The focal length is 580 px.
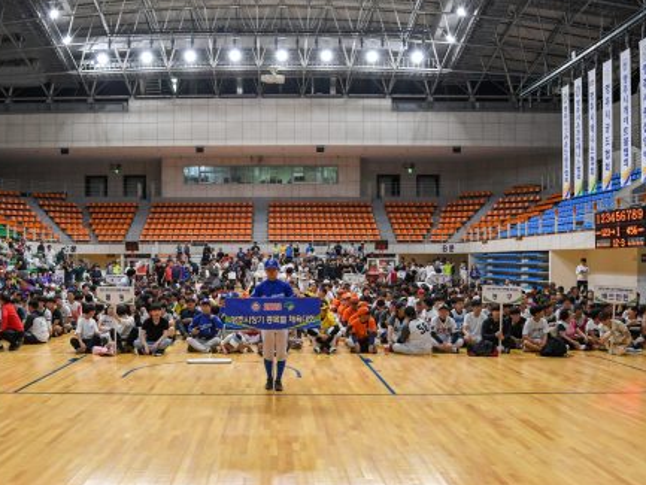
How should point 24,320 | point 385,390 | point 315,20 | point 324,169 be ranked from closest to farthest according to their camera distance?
point 385,390 → point 24,320 → point 315,20 → point 324,169

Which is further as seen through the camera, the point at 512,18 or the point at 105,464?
the point at 512,18

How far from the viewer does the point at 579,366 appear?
1023cm

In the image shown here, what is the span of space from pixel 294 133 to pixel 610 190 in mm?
16477

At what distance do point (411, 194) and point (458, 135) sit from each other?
725 centimetres

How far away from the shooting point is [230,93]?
36.1 metres

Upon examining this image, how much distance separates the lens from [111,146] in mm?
34005

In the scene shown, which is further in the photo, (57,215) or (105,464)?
(57,215)

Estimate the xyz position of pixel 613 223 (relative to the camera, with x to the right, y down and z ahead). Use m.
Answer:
(9.32, -0.59, 19.93)

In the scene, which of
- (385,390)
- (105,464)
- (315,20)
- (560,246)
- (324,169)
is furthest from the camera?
(324,169)

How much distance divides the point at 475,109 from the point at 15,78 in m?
26.5

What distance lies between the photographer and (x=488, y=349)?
11215 millimetres

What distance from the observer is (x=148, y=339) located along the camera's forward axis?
11.1m

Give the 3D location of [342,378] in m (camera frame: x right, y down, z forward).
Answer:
(0.29, 2.08, 8.91)

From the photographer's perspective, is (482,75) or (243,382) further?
(482,75)

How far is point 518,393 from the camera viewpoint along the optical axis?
7939 millimetres

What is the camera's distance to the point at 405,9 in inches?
1187

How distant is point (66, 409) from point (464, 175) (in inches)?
1504

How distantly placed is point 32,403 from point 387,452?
14.3ft

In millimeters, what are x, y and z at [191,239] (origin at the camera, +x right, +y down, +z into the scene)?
(-7737, -176, 33789)

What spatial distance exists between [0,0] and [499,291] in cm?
2303

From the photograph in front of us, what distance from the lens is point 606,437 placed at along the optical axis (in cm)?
587

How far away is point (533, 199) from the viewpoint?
3580cm
